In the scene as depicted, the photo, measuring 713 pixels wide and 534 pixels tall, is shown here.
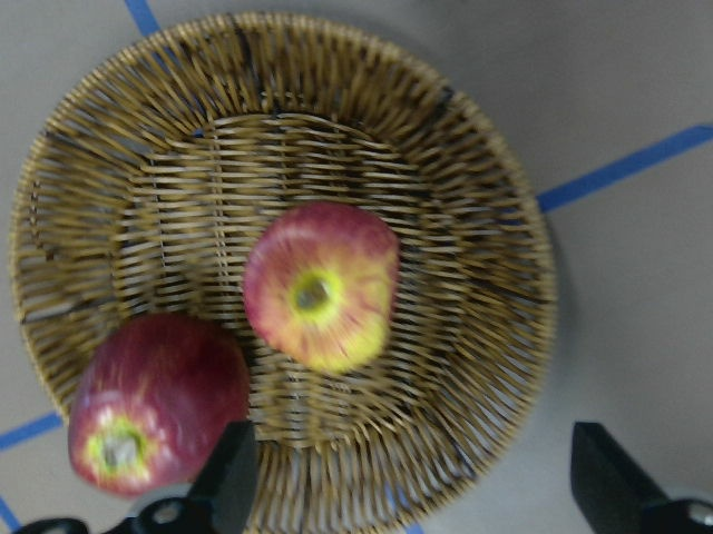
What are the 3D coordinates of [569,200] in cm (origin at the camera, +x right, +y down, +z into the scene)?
(10.6, -3.4, 27.2)

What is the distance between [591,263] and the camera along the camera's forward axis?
28.1cm

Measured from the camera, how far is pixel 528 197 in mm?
230

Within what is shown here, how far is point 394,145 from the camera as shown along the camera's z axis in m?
0.262

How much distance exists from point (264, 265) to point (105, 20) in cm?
15.5

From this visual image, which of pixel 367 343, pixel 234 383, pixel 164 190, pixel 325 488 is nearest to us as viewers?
pixel 367 343

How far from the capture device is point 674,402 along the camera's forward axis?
0.992 feet

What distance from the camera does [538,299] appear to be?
246mm

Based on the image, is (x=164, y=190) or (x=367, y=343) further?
(x=164, y=190)

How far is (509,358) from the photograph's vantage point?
267 millimetres

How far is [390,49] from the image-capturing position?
217mm

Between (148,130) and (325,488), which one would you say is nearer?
(148,130)

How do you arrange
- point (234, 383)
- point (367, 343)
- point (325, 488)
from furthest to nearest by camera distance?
point (325, 488)
point (234, 383)
point (367, 343)

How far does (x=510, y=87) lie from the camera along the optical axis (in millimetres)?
257

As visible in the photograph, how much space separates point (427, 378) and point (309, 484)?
9.4 centimetres

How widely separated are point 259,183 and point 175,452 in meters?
0.136

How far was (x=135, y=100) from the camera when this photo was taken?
245mm

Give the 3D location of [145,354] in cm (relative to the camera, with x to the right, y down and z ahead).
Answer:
(-9.9, 4.0, 23.3)

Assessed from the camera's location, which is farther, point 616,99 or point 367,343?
point 616,99

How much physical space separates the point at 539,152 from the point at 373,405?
0.168 meters

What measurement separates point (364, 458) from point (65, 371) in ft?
0.553

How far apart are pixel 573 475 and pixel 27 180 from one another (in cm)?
26.3

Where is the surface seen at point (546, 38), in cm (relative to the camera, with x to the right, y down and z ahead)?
(8.7, -11.0, 24.9)
